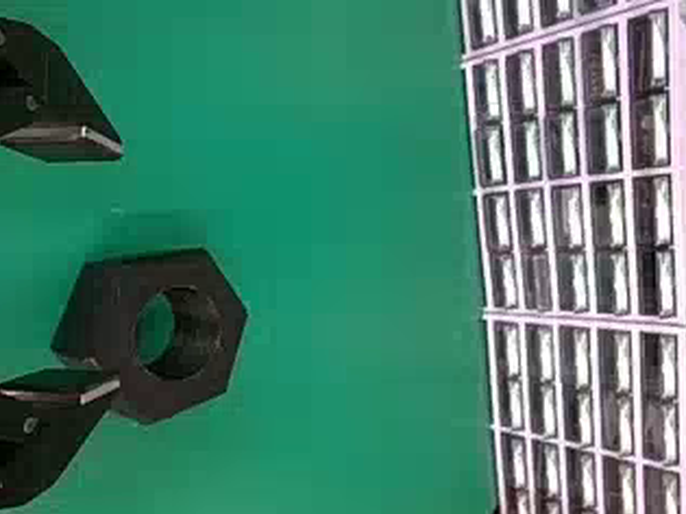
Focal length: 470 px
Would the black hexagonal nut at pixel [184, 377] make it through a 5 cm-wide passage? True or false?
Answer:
false
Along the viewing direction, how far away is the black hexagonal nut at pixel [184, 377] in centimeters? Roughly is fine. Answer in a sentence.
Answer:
It's roughly 26 cm from the lens.
